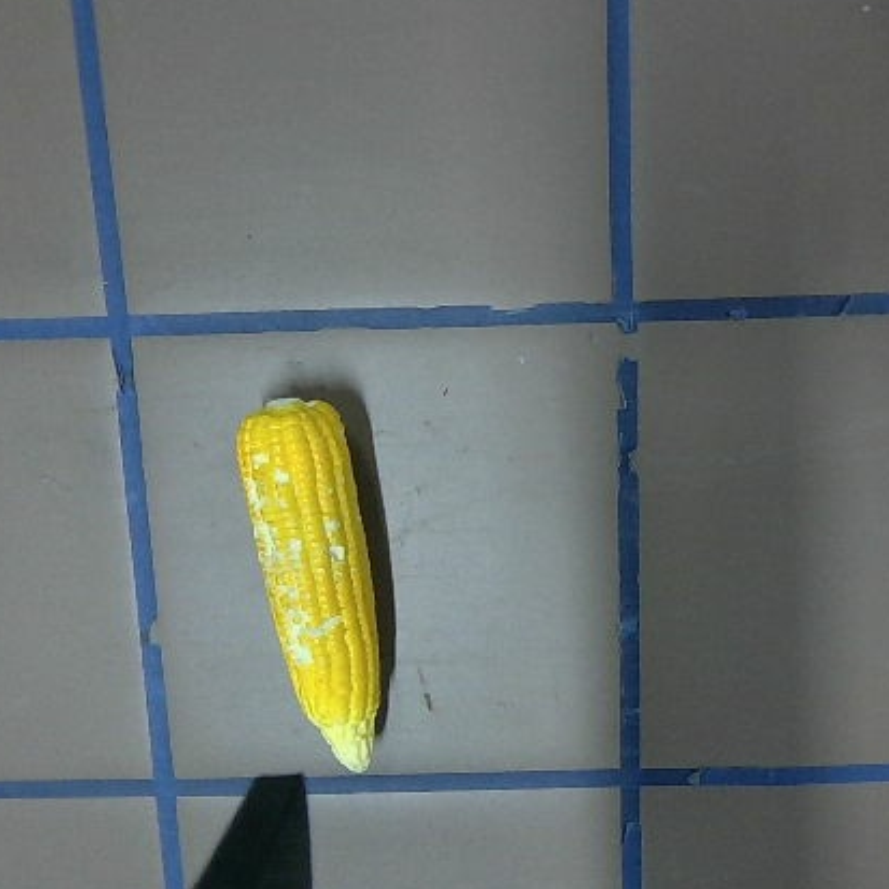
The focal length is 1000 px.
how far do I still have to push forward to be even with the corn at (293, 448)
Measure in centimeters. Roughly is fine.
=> 28
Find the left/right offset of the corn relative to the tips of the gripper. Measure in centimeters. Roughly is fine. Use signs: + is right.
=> -12
